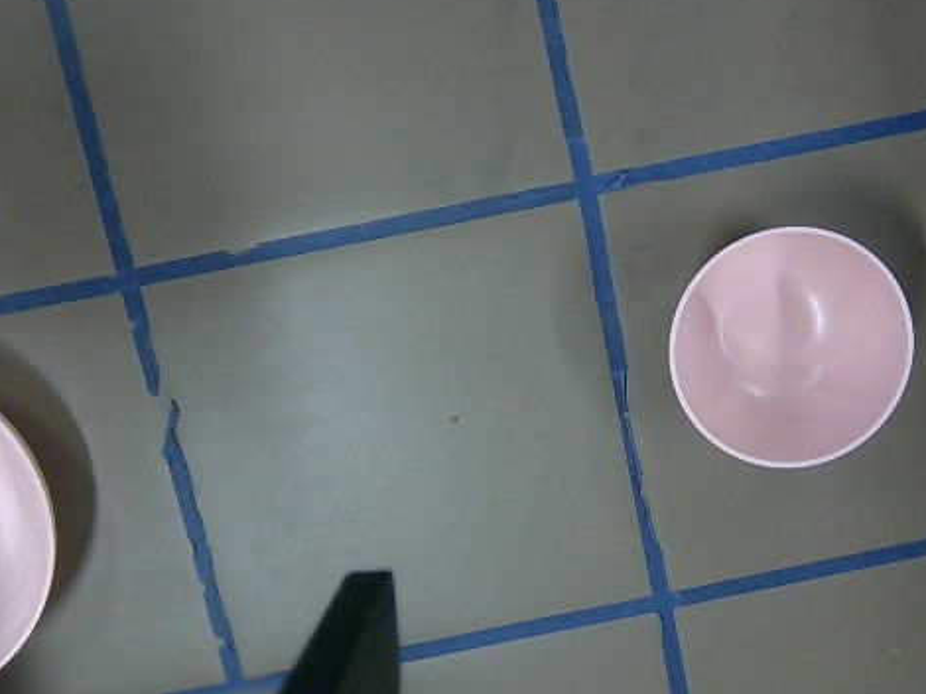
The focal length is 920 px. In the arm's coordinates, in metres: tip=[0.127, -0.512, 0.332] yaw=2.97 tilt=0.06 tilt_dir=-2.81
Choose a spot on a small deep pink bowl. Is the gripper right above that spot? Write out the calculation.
Small deep pink bowl: pixel (791, 328)
Where the gripper would land: (599, 318)
Error right in the picture ≈ 0.102 m
Error up in the picture ≈ -0.008 m
Picture right, in the arm's axes = (cos(yaw), sin(yaw)) = (cos(2.97), sin(2.97)) = (-0.985, 0.171)
Picture up, in the arm's axes = (-sin(yaw), cos(yaw)) = (-0.171, -0.985)
Move = error right · picture right + error up · picture up = 0.102 · (-0.985, 0.171) + (-0.008) · (-0.171, -0.985) = (-0.099, 0.025) m
Target = tip + move = (0.127, -0.512) + (-0.099, 0.025) = (0.028, -0.487) m
Distance to move = √((-0.099)² + 0.025²) = 0.102 m
Lined up (within 0.02 m)? 0.102 ≥ 0.02, so no
